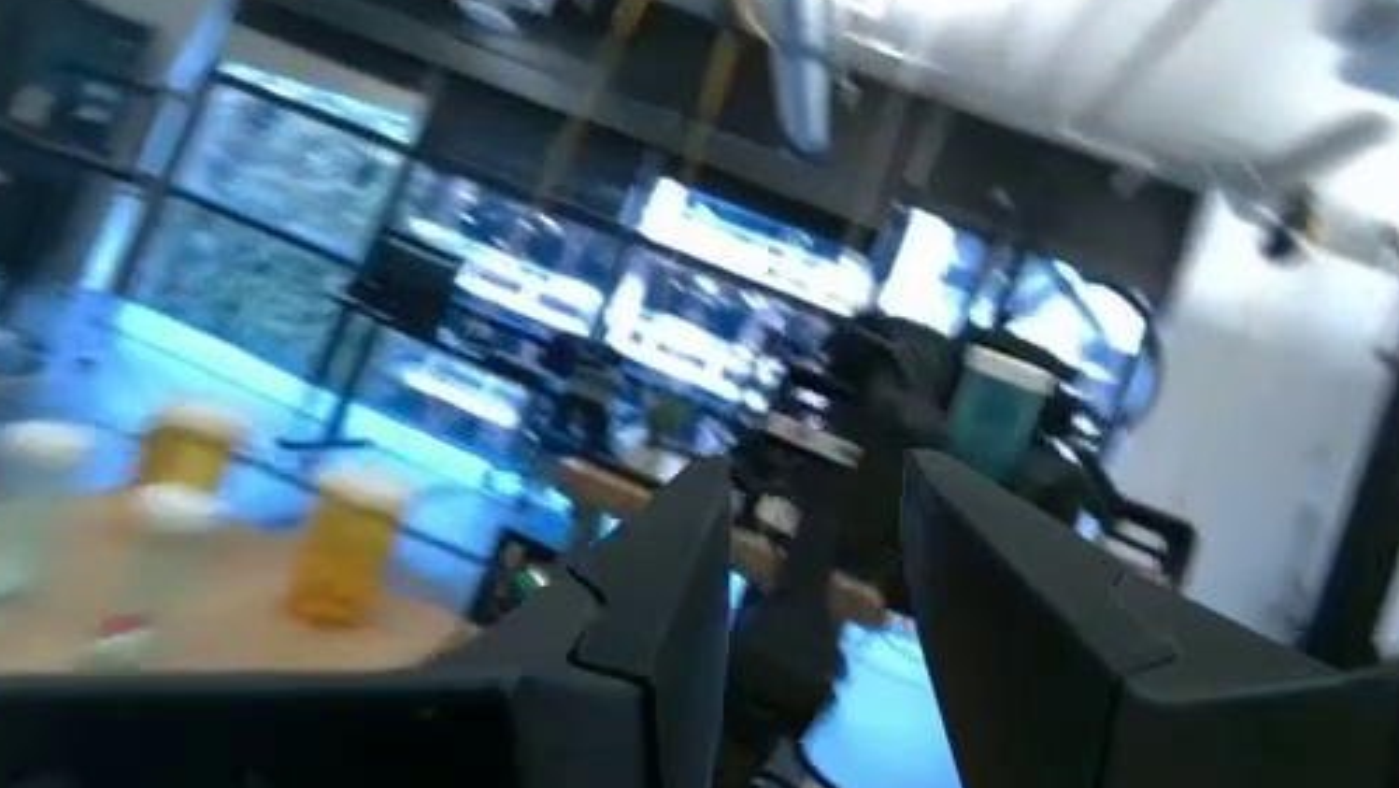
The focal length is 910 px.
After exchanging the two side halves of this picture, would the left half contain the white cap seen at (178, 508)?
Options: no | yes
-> no
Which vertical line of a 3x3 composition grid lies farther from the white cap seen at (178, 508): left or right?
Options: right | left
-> right
